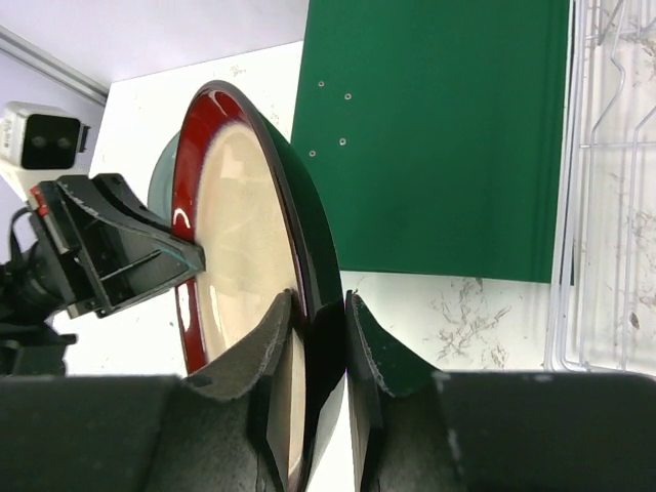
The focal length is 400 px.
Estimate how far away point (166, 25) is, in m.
0.578
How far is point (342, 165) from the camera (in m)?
0.421
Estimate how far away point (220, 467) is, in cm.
5.7
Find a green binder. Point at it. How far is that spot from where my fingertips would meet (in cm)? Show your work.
Where the fingertips would meet: pixel (321, 303), depth ≈ 14.9 cm
Green binder: pixel (426, 135), depth ≈ 40.8 cm
Forward = object depth - fingertip depth = 40.8 - 14.9 = 25.9 cm
Right of the fingertips ≈ 10.5 cm
Down from the fingertips ≈ -13.4 cm
Straight-line distance = √(forward² + right² + down²) = √(25.9² + 10.5² + (-13.4)²) = 31.0 cm
